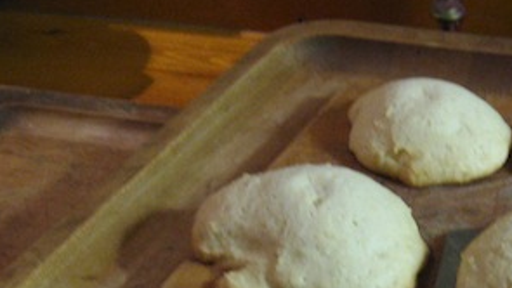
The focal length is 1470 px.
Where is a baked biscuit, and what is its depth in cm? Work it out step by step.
Location: (309, 242)
Endpoints: (193, 229), (426, 252)
Apparent size = sqrt((426 - 193)**2 + (252 - 229)**2) = 234 px
Physical size ~ 9.8 cm
Distance = focal length * physical size / apparent size = 1470 * 9.8 / 234 = 61.6 cm
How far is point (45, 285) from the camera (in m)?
0.615
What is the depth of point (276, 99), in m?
0.774
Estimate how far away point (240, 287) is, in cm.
61.3
